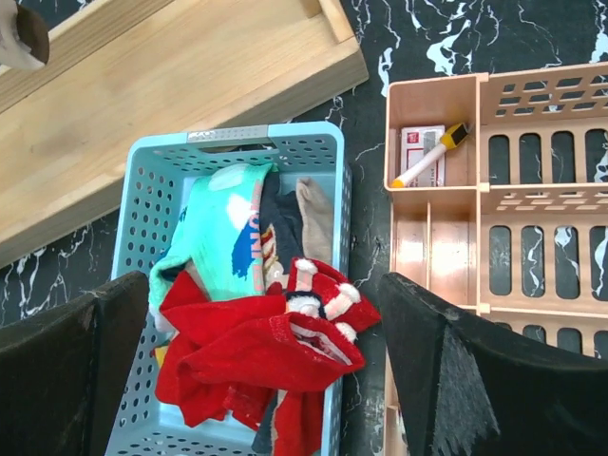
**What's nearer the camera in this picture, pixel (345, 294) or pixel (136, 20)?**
pixel (345, 294)

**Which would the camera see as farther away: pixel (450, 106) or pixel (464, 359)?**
pixel (450, 106)

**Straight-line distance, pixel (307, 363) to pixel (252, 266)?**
98 mm

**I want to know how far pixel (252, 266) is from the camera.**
336 mm

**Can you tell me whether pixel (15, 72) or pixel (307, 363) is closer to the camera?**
pixel (307, 363)

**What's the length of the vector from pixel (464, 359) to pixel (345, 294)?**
188 mm

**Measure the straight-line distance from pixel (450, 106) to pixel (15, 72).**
539 mm

